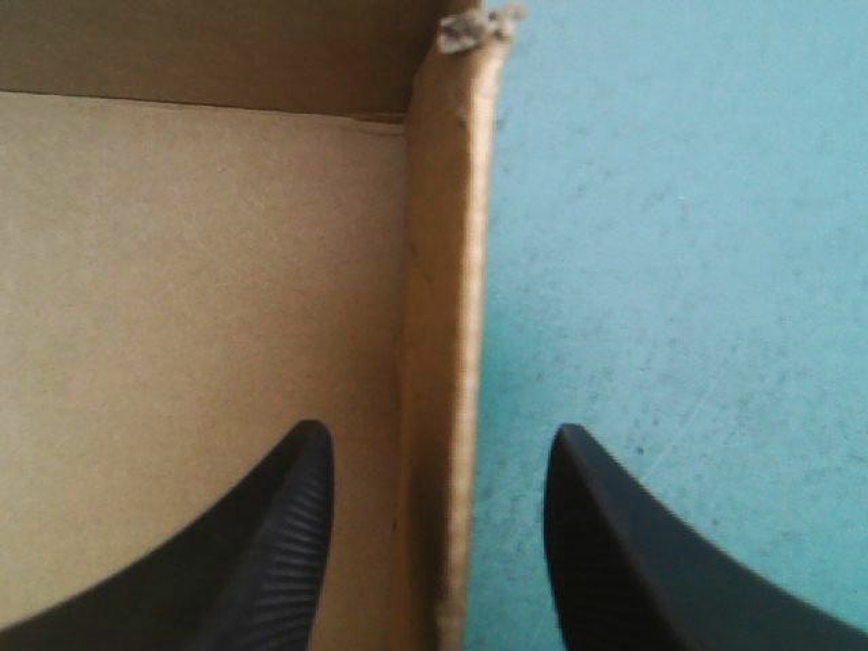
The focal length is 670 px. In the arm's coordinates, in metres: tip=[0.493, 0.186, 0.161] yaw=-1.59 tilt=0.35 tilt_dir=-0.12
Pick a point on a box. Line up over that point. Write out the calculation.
Box: pixel (242, 250)
Spot straight below the gripper: (439, 470)
Error right in the image ≈ -0.053 m
Error up in the image ≈ 0.042 m
Image right, in the arm's axes = (cos(yaw), sin(yaw)) = (cos(-1.59), sin(-1.59)) = (-0.019, -1.000)
Image up, in the arm's axes = (-sin(yaw), cos(yaw)) = (1.000, -0.019)
Move = error right · image right + error up · image up = -0.053 · (-0.019, -1.000) + 0.042 · (1.000, -0.019) = (0.043, 0.052) m
Goal = tip + move = (0.493, 0.186) + (0.043, 0.052) = (0.536, 0.238) m
Distance to move = √(0.043² + 0.052²) = 0.067 m
Lined up to begin with (within 0.02 m)? 0.067 ≥ 0.02, so no
